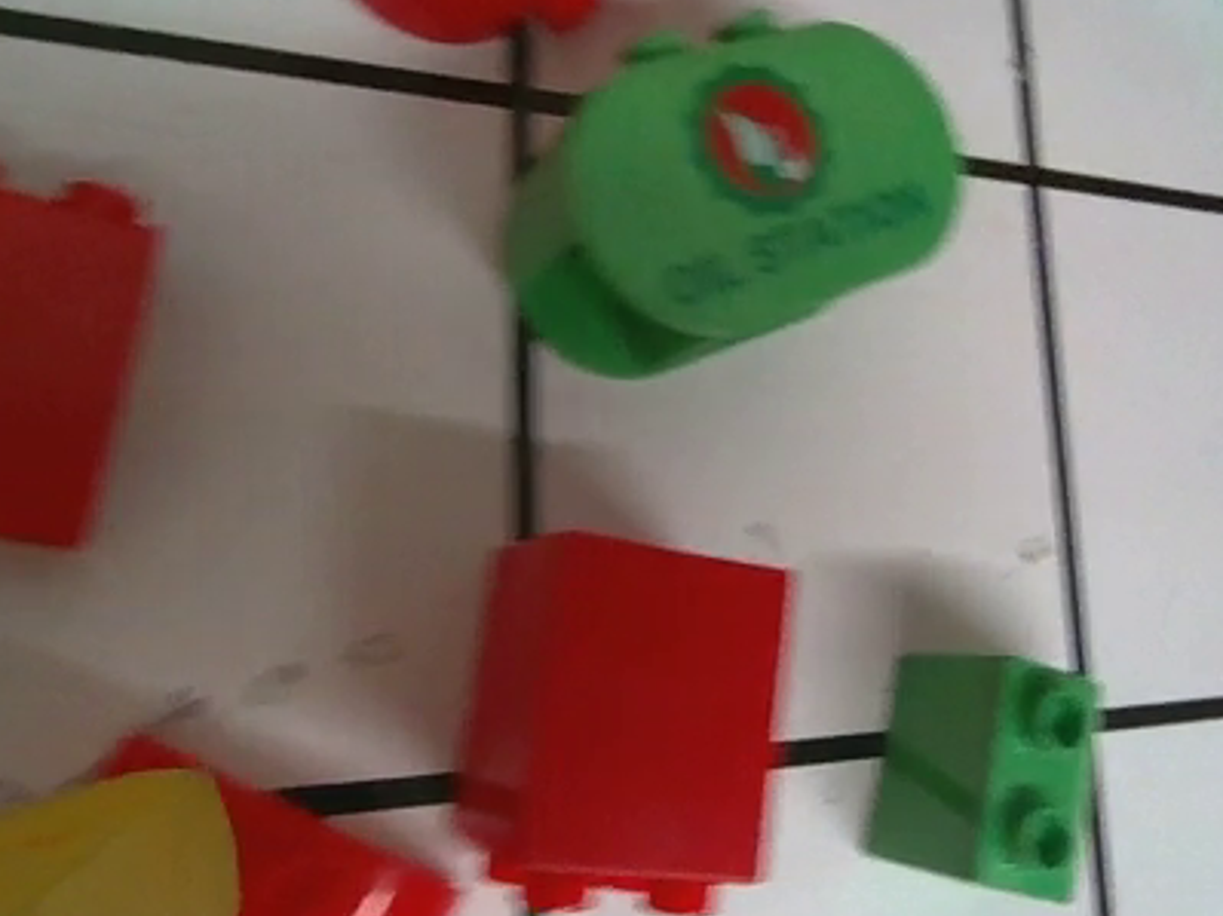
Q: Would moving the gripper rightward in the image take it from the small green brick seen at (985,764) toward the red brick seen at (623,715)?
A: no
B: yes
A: A
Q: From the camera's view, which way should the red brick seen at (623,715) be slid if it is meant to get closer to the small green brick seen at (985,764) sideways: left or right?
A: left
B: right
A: B
